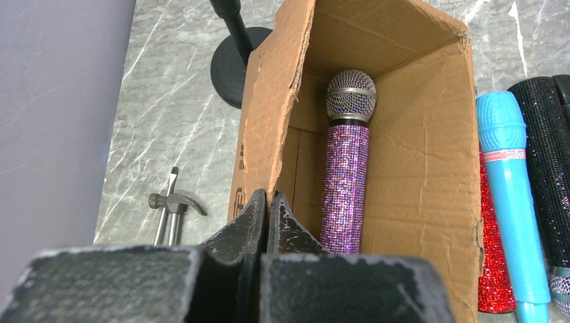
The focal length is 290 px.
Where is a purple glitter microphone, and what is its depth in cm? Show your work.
Location: (351, 91)
Opposite edges: (326, 159), (366, 164)
Span in the image = √((366 - 326)² + (164 - 159)²) = 40 px
True span ≈ 3.8 cm
Depth = focal length × true span / span in the image = 290 × 3.8 / 40 = 27.6 cm
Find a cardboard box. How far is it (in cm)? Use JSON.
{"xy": [392, 38], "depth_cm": 22.9}
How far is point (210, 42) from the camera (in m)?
0.389
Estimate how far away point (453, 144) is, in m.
0.220
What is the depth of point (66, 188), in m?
0.339
